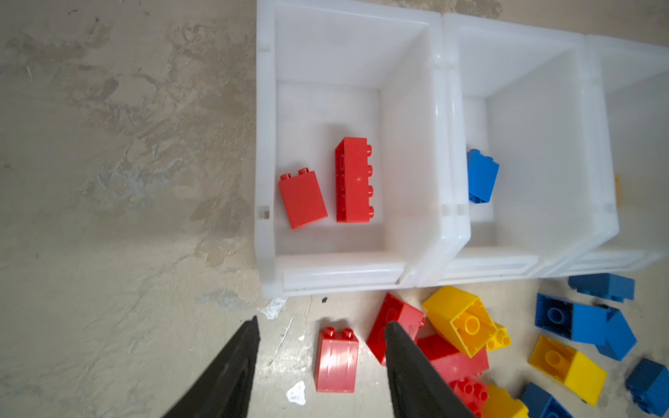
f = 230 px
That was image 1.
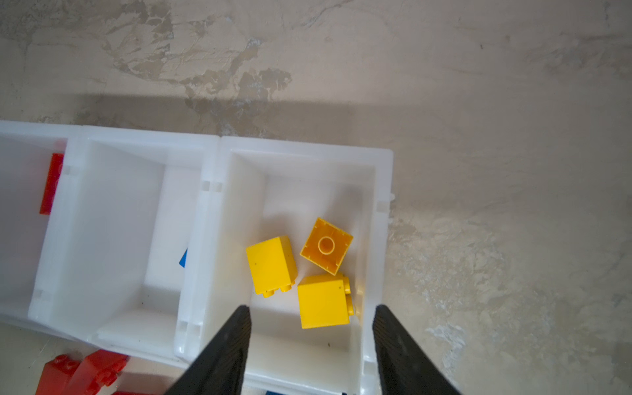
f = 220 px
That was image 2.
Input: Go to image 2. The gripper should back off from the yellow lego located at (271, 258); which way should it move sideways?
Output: right
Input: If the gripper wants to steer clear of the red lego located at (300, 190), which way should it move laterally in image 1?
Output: right
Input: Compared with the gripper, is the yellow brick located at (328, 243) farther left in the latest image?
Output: no
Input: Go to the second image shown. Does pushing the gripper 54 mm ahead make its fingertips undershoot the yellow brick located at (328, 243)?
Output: yes
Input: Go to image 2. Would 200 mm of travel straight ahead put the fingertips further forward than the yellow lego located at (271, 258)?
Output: yes
